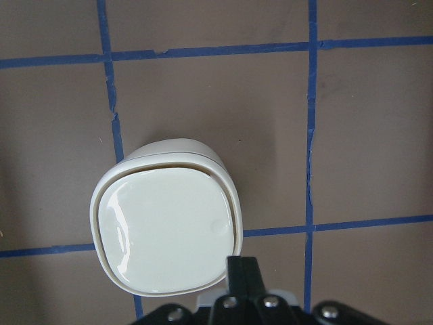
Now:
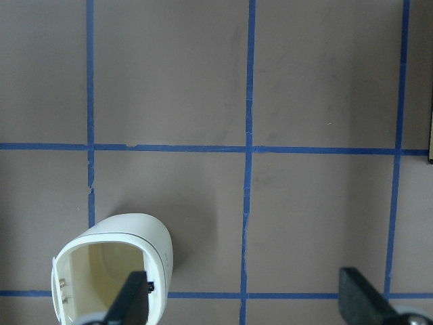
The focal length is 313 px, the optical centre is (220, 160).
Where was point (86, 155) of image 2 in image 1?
[102, 69]
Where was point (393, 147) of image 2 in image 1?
out of view
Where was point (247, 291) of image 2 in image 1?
[314, 223]
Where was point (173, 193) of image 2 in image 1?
[219, 112]
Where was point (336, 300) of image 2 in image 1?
[415, 224]
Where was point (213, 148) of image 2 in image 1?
[267, 47]
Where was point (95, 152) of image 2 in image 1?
[114, 63]
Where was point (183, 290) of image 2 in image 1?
hidden
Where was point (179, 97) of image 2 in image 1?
out of view
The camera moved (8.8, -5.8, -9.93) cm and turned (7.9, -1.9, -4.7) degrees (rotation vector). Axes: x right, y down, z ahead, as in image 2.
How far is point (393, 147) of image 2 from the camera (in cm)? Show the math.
Match in image 1: out of view, so can't triangulate
Depth by eye: about 48.7 cm
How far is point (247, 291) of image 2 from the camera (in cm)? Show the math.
Match in image 1: (314, 223)
Lens distortion: small
With the camera's turn undone = (314, 223) rotated by (-7.9, 1.9, 4.7) degrees = (322, 279)
Shift in x = 322 - 247 = 75 px
Pixels from centre = 322 - 220 = 102 px
Depth = (focal length * move right - pixels from centre * move ahead) / shift = (313 * 8.8 - 102 * (-9.93)) / 75 = (2754.4 - (-1012.86)) / 75 = 3767.26 / 75 = 50.2 cm
